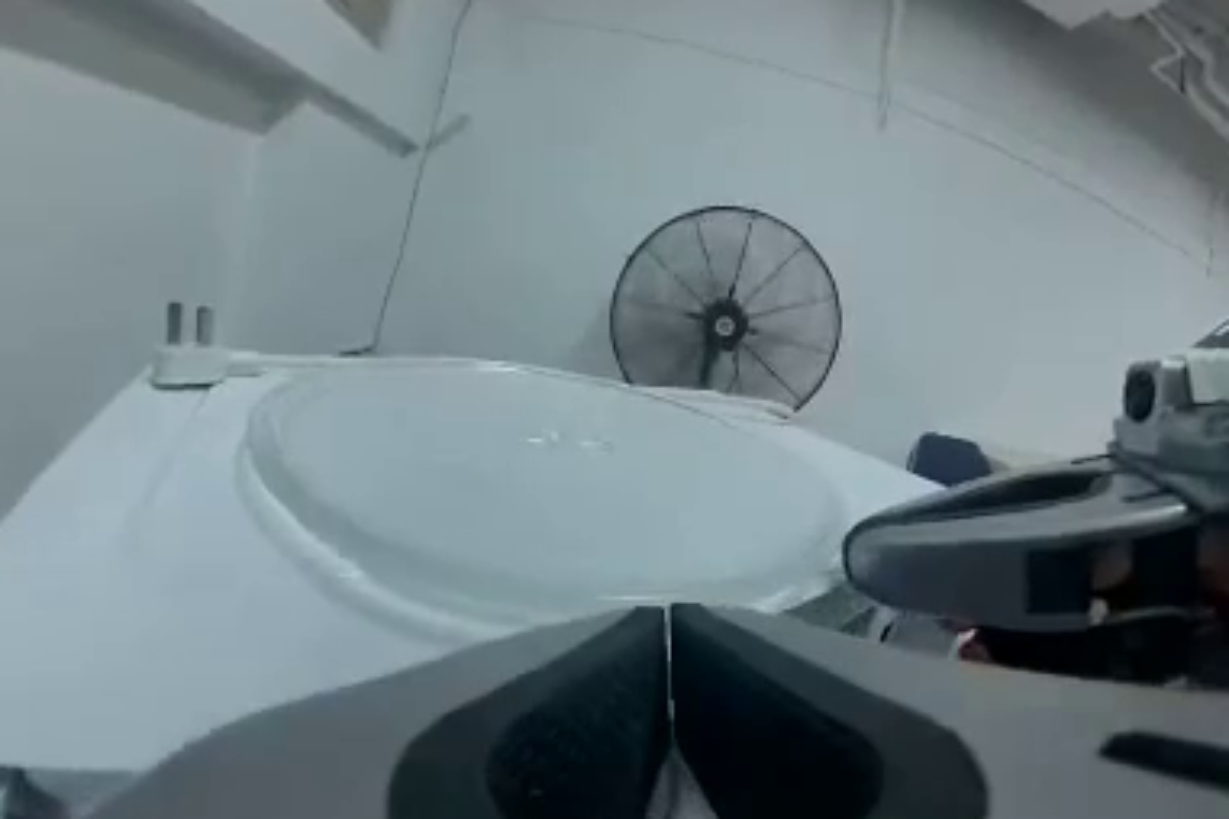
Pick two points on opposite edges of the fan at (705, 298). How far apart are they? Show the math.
Real size ~ 77.0 cm
Opposite edges: (617, 285), (840, 318)
Size in the image = sqrt((840 - 617)**2 + (318 - 285)**2) = 225 px
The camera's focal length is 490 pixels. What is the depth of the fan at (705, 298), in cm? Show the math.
Depth = focal length * real size / size in the image = 490 * 77.0 / 225 = 167.7 cm
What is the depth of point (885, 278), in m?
1.879
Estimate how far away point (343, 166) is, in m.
1.291
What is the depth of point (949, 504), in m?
0.162
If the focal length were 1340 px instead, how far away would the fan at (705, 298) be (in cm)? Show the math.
Depth = focal length * real size / size in the image = 1340 * 77.0 / 225 = 458.6 cm
